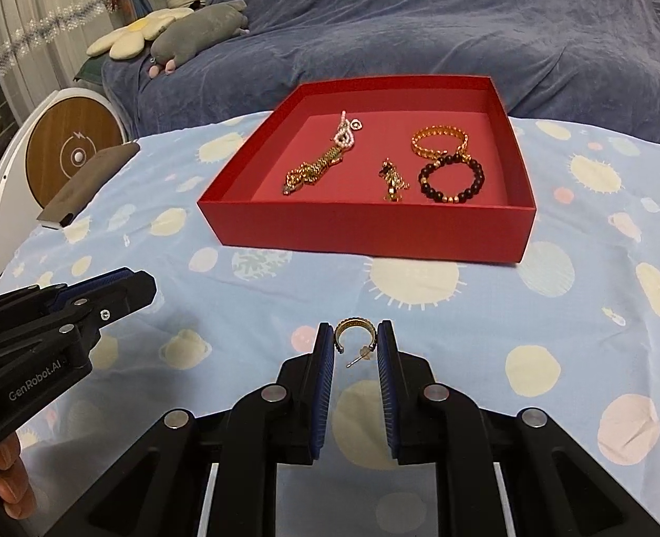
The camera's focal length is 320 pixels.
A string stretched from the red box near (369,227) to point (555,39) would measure 0.887 m.
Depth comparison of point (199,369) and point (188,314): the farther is point (188,314).
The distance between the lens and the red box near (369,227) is 0.205 m.
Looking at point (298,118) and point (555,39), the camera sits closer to point (298,118).
